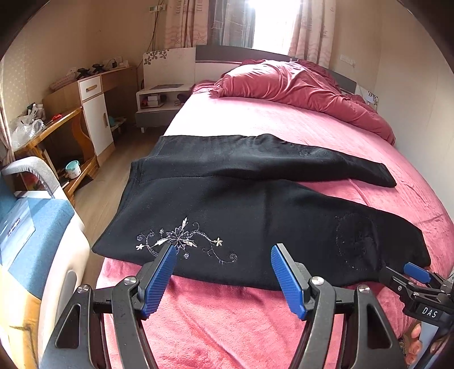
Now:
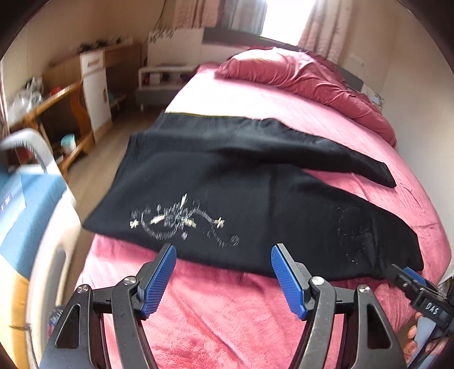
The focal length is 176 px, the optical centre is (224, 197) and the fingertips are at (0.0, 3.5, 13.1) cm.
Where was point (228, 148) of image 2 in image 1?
[224, 169]
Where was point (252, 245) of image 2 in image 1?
[250, 261]
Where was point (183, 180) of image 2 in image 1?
[183, 204]
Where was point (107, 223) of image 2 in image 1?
[115, 247]
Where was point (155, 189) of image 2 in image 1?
[157, 214]
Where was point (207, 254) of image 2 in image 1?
[208, 271]
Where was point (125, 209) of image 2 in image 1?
[131, 234]
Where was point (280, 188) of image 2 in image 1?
[276, 204]
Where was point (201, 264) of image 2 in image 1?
[203, 281]
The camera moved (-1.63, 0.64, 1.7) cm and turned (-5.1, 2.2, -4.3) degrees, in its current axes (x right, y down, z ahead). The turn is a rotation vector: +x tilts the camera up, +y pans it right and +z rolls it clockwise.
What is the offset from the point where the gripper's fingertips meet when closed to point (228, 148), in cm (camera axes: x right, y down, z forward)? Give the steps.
Same point in image 1: (224, 169)
Lens distortion: small
Corrected for the turn = (224, 169) rotated by (5.1, -2.2, 4.3) degrees = (220, 152)
Parallax in x = 220 − 228 = -8 px, too small to triangulate
Estimated depth ≈ 31.5 cm
Right of the camera ≈ 0.8 cm
Down from the camera ≈ -9.0 cm
From the fingertips = (right, down, depth) − fingertips = (0.8, -9.0, 31.5) − (0.0, 3.5, 13.1) = (0.8, -12.5, 18.4) cm
Would the fingertips close on that exact spot? no
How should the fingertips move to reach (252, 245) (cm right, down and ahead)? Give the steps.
Same point in image 1: (250, 261)
Lens distortion: small
Corrected for the turn = (250, 261) rotated by (5.1, -2.2, 4.3) degrees = (238, 245)
Parallax in x = 238 − 252 = -14 px
Pixels from centre = 238 − 224 = 14 px
Depth = (focal length × move right − pixels from centre × move ahead) / parallax = (176 × (-1.63) − 14 × 1.7) / (-14) = (-286.88 − 23.8) / (-14) = -310.68 / (-14) = 22.2 cm
Right of the camera ≈ 3.6 cm
Down from the camera ≈ 6.4 cm
From the fingertips = (right, down, depth) − fingertips = (3.6, 6.4, 22.2) − (0.0, 3.5, 13.1) = (3.6, 2.9, 9.1) cm
Would the fingertips close on that exact spot? no
